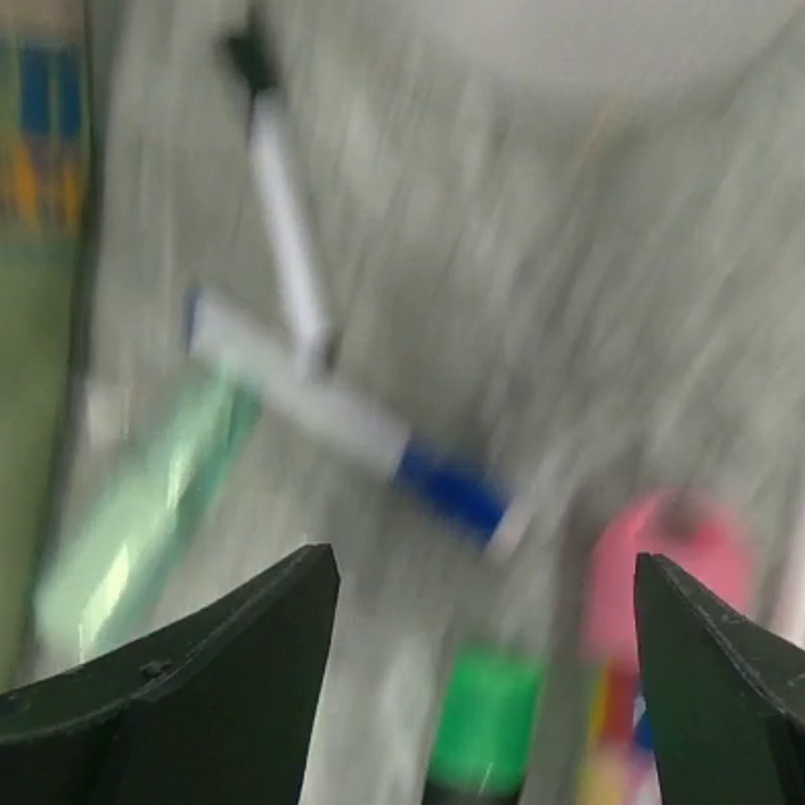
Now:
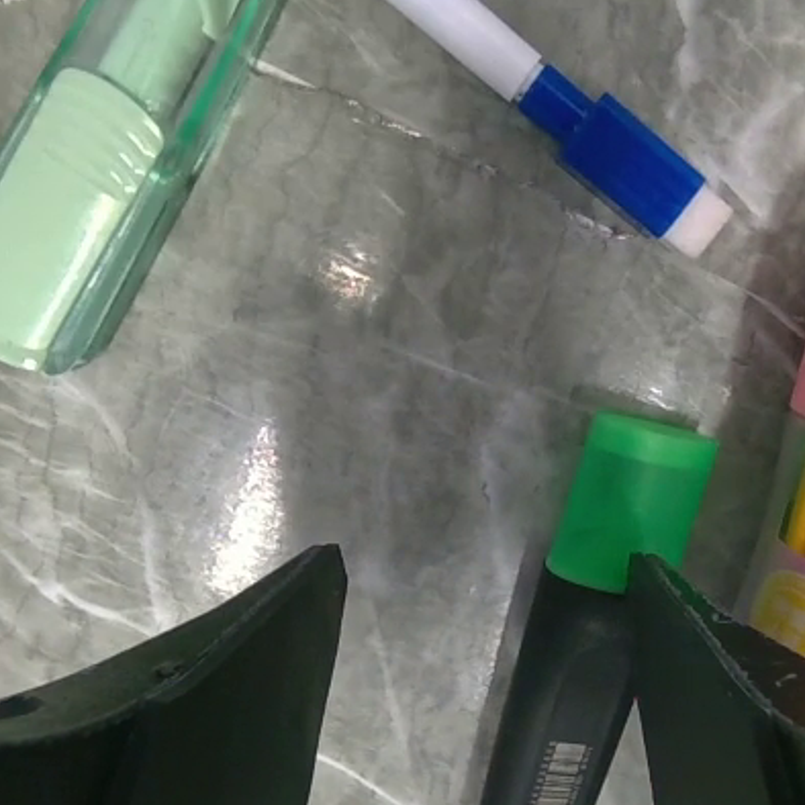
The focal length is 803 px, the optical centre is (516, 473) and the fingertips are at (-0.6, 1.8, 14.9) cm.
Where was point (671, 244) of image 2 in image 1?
[496, 543]
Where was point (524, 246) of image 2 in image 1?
[404, 551]
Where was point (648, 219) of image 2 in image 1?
[477, 530]
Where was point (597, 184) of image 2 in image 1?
[444, 511]
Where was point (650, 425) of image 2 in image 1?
[495, 666]
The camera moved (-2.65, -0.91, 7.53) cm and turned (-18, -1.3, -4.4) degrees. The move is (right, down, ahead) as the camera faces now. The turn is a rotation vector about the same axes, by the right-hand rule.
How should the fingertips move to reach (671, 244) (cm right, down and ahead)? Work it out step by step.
Same point in image 1: (496, 543)
Lens distortion: small
Without the rotation = (496, 543) rotated by (18, 1.3, 4.4) degrees = (519, 287)
Disparity in x = 519 - 671 = -152 px
Pixels from centre = 519 - 516 = 3 px
Depth = (focal length * move right - pixels from centre * move ahead) / disparity = (803 * (-2.65) - 3 * 7.53) / (-152) = (-2127.95 - 22.59) / (-152) = -2150.54 / (-152) = 14.1 cm
Right of the camera = (x - centre x) * depth / focal length = (671 - 516) * 14.1 / 803 = 2.7 cm
Down from the camera = (y - centre y) * depth / focal length = (244 - 473) * 14.1 / 803 = -4.0 cm
Offset = (right, down, depth) - fingertips = (2.7, -4.0, 14.1) - (-0.6, 1.8, 14.9) = (3.3, -5.8, -0.8) cm
Would closing now pinch that exact spot? no
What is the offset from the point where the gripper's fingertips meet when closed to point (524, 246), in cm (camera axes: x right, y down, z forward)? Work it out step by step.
Same point in image 1: (404, 551)
Lens distortion: small
Without the rotation = (404, 551) rotated by (18, 1.3, 4.4) degrees = (425, 288)
Disparity in x = 425 - 524 = -99 px
Pixels from centre = 425 - 516 = -91 px
Depth = (focal length * move right - pixels from centre * move ahead) / disparity = (803 * (-2.65) - (-91) * 7.53) / (-99) = (-2127.95 - (-685.23)) / (-99) = -1442.72 / (-99) = 14.6 cm
Right of the camera = (x - centre x) * depth / focal length = (524 - 516) * 14.6 / 803 = 0.1 cm
Down from the camera = (y - centre y) * depth / focal length = (246 - 473) * 14.6 / 803 = -4.1 cm
Offset = (right, down, depth) - fingertips = (0.1, -4.1, 14.6) - (-0.6, 1.8, 14.9) = (0.7, -5.9, -0.3) cm
Would closing now pinch that exact spot? no
